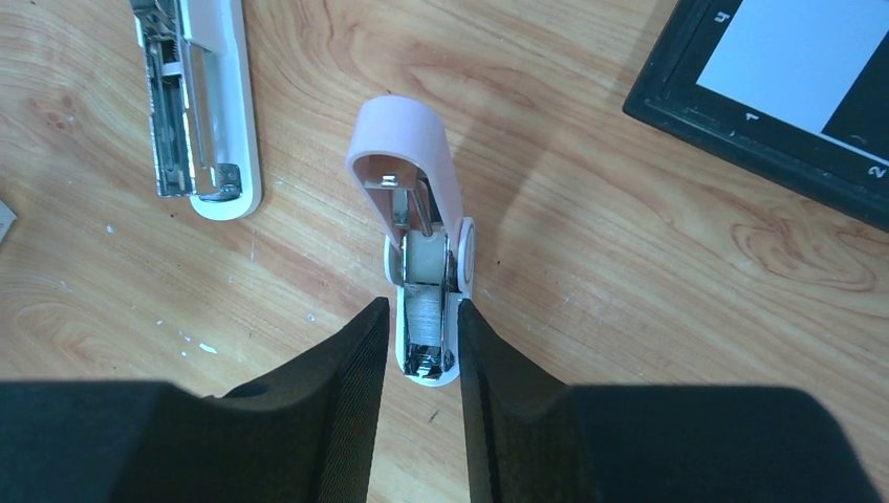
[request] the open pink stapler located at [405, 137] less than 17 centimetres from the end effector fingertips
True or false?
[reply] true
